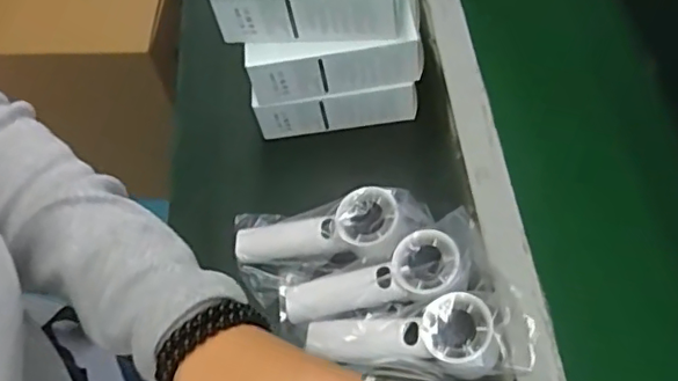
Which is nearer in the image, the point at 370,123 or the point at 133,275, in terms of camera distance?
the point at 133,275

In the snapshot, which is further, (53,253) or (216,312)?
(53,253)

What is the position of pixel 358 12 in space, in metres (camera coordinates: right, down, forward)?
(0.018, -0.159, 0.577)

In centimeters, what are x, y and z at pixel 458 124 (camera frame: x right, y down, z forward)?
(12.6, -7.0, 68.3)

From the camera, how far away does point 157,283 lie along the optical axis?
0.973ft

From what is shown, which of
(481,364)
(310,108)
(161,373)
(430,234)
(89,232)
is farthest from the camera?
(310,108)

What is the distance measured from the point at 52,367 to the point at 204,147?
0.441 m

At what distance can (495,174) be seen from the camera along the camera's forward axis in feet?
2.117

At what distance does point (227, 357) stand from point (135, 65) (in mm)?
929

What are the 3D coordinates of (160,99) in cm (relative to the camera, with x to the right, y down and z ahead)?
(-29.7, -15.3, 110.7)

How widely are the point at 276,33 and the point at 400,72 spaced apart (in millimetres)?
125

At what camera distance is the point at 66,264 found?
314 mm

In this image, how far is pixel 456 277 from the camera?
21.14 inches

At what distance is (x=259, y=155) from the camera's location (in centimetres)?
75.8

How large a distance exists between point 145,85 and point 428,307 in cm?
75.0

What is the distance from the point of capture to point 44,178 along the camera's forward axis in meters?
0.334

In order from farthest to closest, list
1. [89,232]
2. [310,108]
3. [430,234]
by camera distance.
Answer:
[310,108]
[430,234]
[89,232]

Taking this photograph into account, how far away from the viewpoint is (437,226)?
1.823 ft

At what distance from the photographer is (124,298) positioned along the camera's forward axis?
0.299 meters

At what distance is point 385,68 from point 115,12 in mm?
785

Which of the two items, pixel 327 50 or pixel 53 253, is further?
pixel 327 50

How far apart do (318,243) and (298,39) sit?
0.629ft

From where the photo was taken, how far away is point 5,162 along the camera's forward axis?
338 mm
